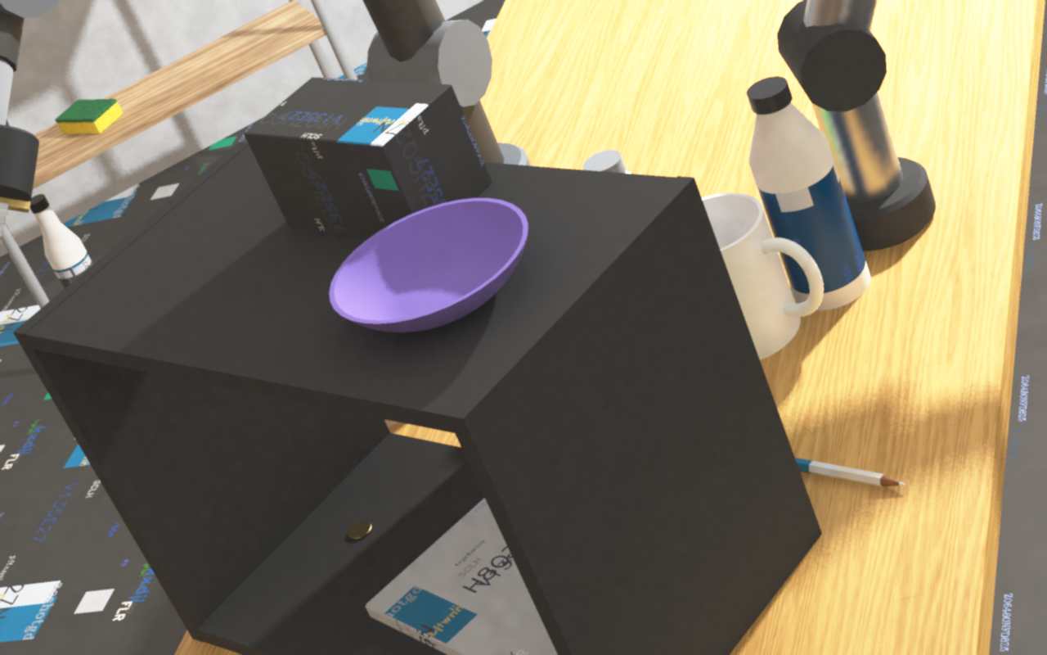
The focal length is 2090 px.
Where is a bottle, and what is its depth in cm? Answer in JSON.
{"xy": [804, 196], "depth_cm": 148.5}
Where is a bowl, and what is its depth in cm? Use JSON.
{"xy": [431, 266], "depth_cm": 120.9}
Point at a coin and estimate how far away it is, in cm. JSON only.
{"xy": [359, 530], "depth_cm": 149.1}
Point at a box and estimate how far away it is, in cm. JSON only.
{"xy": [366, 153], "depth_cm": 122.1}
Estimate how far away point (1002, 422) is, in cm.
138.2
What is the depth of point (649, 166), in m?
1.81
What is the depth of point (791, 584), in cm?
130.5
